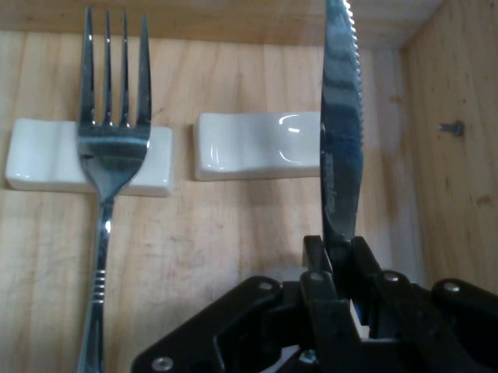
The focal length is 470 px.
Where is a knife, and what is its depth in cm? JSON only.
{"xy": [341, 153], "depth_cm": 17.2}
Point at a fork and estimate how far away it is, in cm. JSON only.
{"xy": [111, 149], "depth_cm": 22.3}
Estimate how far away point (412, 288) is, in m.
0.13
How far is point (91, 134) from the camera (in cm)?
22.4
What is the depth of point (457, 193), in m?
0.23
